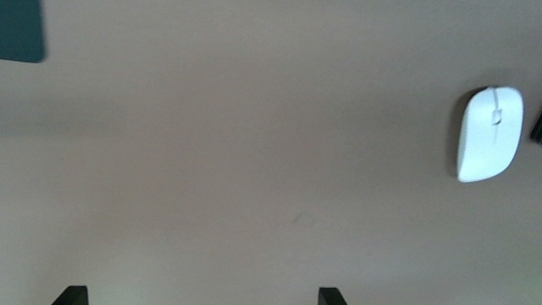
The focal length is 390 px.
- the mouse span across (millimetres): 64
